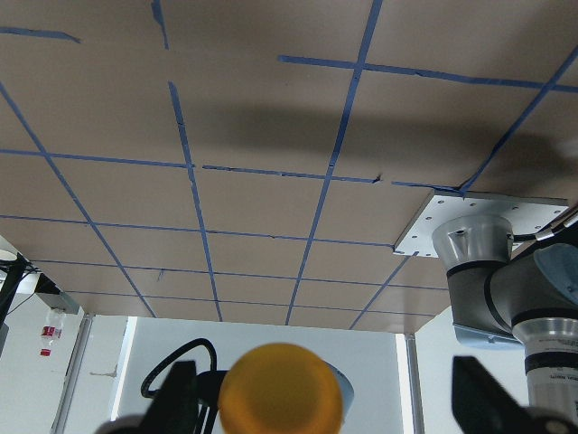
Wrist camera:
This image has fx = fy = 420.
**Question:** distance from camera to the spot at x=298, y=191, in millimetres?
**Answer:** about 764 millimetres

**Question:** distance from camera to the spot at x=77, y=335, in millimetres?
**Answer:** about 1489 millimetres

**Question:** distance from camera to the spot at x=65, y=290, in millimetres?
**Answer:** about 1281 millimetres

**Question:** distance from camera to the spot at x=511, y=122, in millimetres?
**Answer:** about 592 millimetres

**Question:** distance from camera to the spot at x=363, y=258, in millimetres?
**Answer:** about 1007 millimetres

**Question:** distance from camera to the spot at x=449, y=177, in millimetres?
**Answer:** about 712 millimetres

